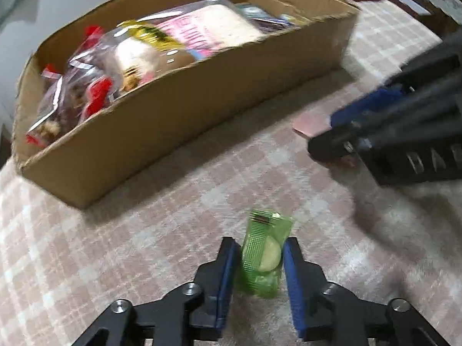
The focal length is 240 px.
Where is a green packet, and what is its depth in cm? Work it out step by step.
Location: (267, 232)
Endpoints: (254, 294), (273, 211)
Apparent size = √((273 - 254)² + (294 - 211)²) = 85 px
Actual size ≈ 4.6 cm
Distance from the camera = focal length · actual size / apparent size = 240 · 4.6 / 85 = 13.0 cm
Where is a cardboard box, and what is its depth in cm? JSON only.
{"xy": [165, 112], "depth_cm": 10.9}
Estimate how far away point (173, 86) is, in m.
0.096
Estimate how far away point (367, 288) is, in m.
0.117
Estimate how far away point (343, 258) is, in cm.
12.5
